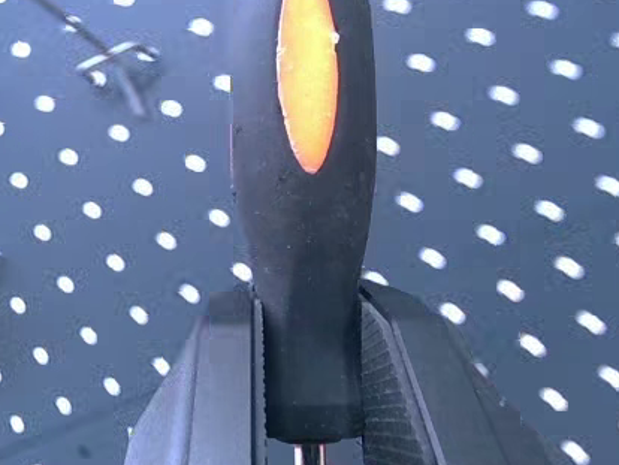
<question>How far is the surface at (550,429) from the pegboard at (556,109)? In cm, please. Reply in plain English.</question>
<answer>My estimate is 11.2 centimetres.</answer>
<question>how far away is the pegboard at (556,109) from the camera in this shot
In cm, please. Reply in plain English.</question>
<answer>20.8 centimetres or so.</answer>
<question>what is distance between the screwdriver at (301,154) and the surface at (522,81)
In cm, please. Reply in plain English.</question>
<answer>Roughly 14.9 centimetres.</answer>
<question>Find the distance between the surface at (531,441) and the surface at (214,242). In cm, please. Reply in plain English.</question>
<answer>I get 16.3 centimetres.</answer>
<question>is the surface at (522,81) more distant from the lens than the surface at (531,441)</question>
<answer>Yes</answer>
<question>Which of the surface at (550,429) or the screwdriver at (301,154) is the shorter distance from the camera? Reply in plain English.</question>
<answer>Should be the screwdriver at (301,154).</answer>
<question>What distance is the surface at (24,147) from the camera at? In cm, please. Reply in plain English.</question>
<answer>Looks like 22.2 centimetres.</answer>
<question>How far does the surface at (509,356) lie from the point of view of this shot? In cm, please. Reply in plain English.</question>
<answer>I'd say 21.3 centimetres.</answer>
